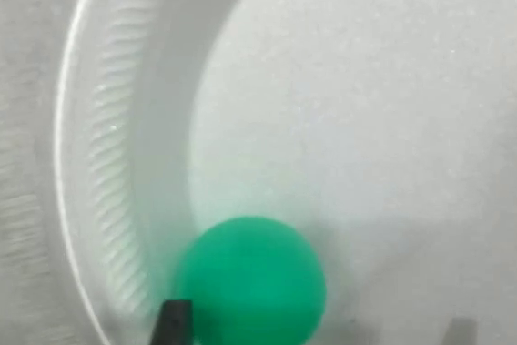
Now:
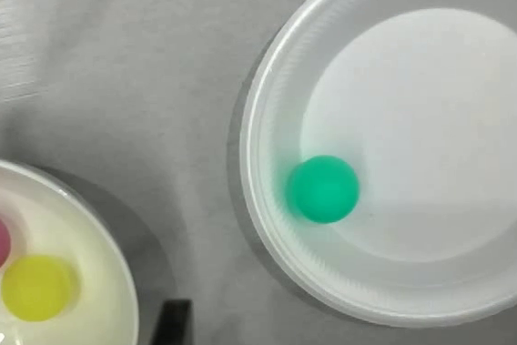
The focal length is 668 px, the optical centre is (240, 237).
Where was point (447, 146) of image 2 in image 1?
[506, 176]
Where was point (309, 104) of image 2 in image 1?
[201, 112]
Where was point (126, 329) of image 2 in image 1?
out of view
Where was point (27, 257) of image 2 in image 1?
out of view
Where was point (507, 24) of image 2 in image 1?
out of view
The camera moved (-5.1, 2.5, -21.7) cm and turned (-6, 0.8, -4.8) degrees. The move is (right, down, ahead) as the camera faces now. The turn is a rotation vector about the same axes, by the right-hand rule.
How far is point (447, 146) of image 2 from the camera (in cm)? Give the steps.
Match in image 1: (506, 176)
Lens distortion: small
With the camera's turn undone = (506, 176) rotated by (6, -0.8, 4.8) degrees = (506, 128)
Parallax in x = 506 − 447 = 59 px
Pixels from centre = 506 − 240 = 266 px
Depth = (focal length × move right − pixels from centre × move ahead) / parallax = (668 × (-5.1) − 266 × (-21.7)) / 59 = (-3406.8 − (-5772.2)) / 59 = 2365.4 / 59 = 40.1 cm
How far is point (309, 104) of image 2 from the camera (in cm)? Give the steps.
Match in image 1: (201, 112)
Lens distortion: small
With the camera's turn undone = (201, 112) rotated by (6, -0.8, 4.8) degrees = (204, 34)
Parallax in x = 204 − 309 = -105 px
Pixels from centre = 204 − 240 = -36 px
Depth = (focal length × move right − pixels from centre × move ahead) / parallax = (668 × (-5.1) − (-36) × (-21.7)) / (-105) = (-3406.8 − 781.2) / (-105) = -4188 / (-105) = 39.9 cm
